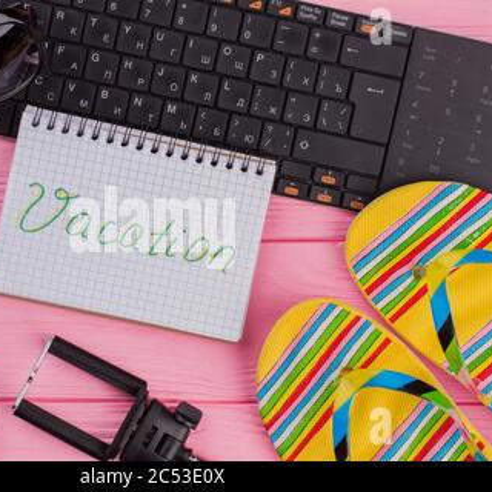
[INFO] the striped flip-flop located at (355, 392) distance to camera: 0.69 m
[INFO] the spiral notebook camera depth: 0.69 m
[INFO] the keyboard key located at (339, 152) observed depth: 0.68 m
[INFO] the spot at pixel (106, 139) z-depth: 0.68 m
